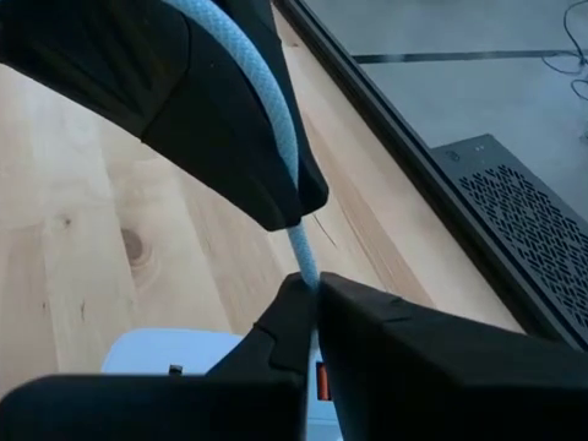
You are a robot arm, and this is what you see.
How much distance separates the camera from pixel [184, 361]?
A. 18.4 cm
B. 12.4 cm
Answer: A
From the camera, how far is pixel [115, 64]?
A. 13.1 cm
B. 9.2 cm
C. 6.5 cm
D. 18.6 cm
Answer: C
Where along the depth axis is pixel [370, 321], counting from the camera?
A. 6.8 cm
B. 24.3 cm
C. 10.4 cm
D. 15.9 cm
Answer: A
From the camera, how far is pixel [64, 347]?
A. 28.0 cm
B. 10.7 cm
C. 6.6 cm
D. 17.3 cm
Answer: D
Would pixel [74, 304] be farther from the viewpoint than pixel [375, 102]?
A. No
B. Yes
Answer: A
